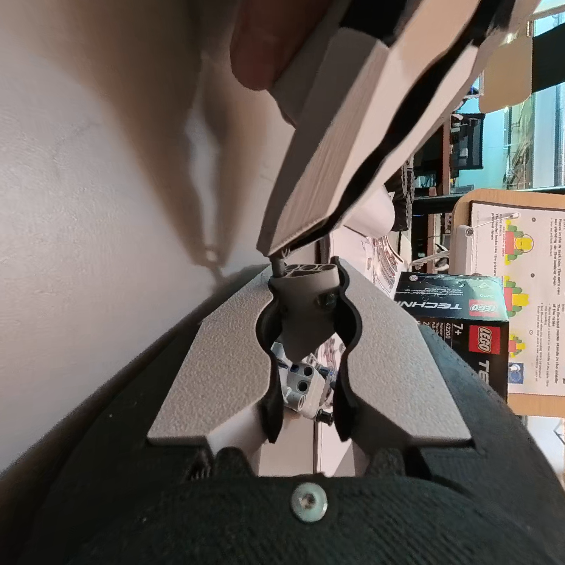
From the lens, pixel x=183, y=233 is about one hundred five millimetres away.
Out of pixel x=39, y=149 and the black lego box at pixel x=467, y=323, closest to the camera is pixel x=39, y=149.
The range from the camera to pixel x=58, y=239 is seventy-four millimetres.
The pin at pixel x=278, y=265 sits one hundred twelve millimetres from the camera.
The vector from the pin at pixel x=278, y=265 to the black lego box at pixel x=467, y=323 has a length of three hundred two millimetres.
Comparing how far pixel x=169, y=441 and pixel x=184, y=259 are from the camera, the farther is pixel x=184, y=259.
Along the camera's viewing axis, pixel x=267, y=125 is one hundred forty-eight millimetres out.
